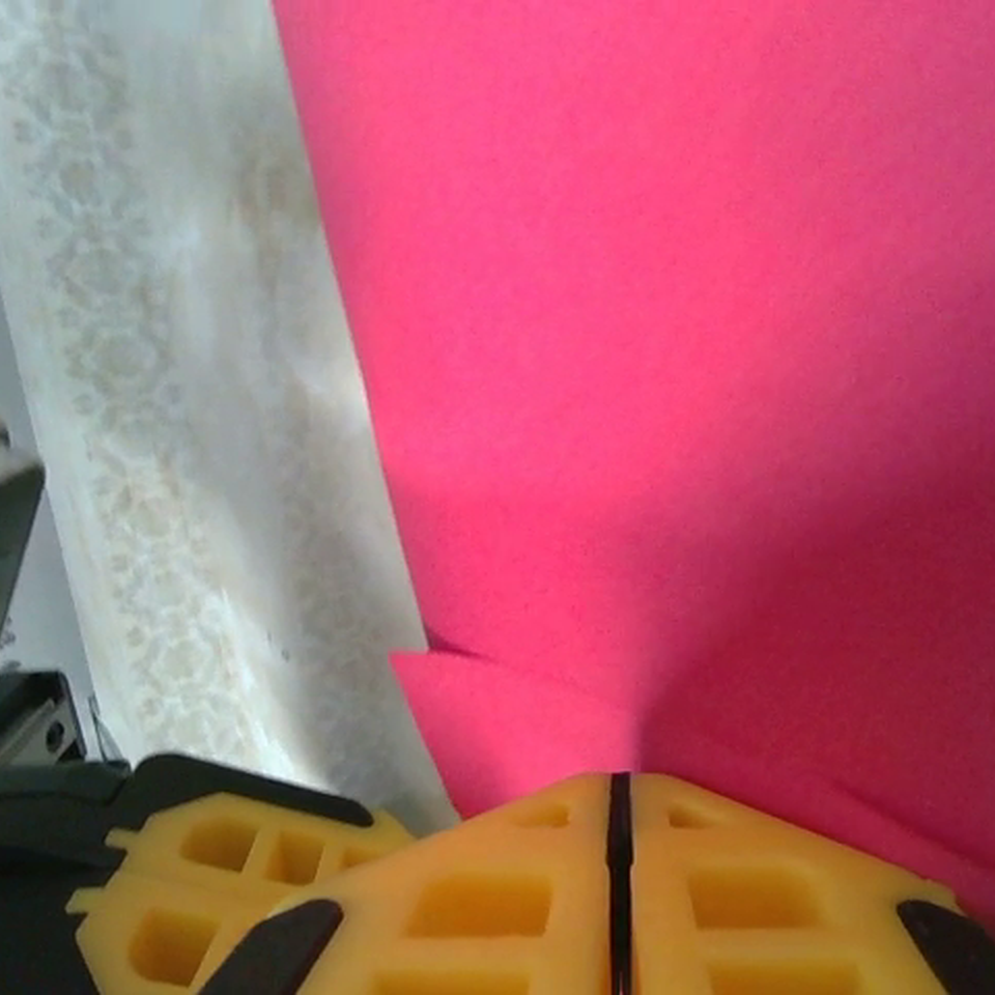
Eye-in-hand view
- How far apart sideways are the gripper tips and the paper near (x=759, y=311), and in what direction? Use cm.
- 1.1cm to the right.
